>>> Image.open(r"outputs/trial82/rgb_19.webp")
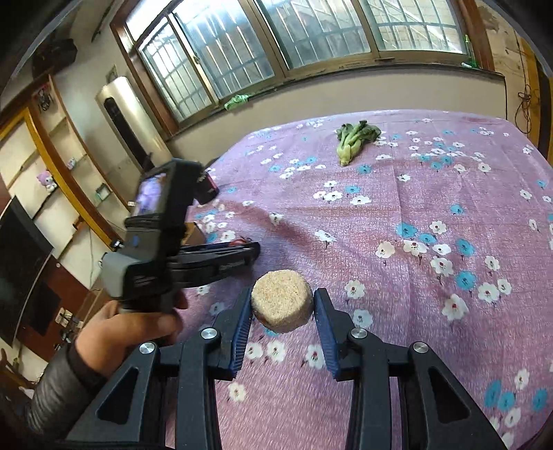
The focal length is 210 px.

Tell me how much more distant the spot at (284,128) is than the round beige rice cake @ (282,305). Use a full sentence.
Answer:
The range offset of the spot at (284,128) beyond the round beige rice cake @ (282,305) is 52 cm.
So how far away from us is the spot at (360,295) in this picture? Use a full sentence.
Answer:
The image puts the spot at (360,295) at a depth of 18 cm.
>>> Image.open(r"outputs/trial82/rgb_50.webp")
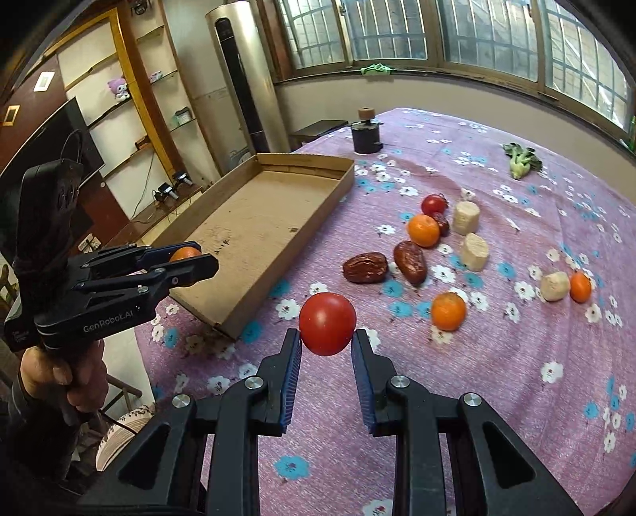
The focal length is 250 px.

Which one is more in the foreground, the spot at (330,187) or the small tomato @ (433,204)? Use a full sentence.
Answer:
Comparing the spot at (330,187) with the small tomato @ (433,204), the nearer to the camera is the small tomato @ (433,204).
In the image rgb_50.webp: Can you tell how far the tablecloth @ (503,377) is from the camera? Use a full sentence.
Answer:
Seen from the camera, the tablecloth @ (503,377) lies at a depth of 15 cm.
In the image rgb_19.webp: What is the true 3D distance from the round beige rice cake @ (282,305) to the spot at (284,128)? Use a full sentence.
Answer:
distance from the round beige rice cake @ (282,305) to the spot at (284,128) is roughly 65 cm
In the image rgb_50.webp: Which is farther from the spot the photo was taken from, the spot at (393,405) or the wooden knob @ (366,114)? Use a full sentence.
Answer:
Seen from the camera, of the spot at (393,405) and the wooden knob @ (366,114) the further one is the wooden knob @ (366,114).
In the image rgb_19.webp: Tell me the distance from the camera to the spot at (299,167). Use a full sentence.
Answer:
The distance from the camera to the spot at (299,167) is 40 cm.
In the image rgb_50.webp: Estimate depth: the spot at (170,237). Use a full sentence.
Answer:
The image puts the spot at (170,237) at a depth of 32 cm.
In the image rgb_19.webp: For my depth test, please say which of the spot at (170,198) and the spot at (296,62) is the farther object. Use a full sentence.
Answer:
Of the spot at (170,198) and the spot at (296,62), the one sitting further away is the spot at (296,62).
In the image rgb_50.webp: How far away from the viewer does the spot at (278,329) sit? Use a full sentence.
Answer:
The image puts the spot at (278,329) at a depth of 22 cm.
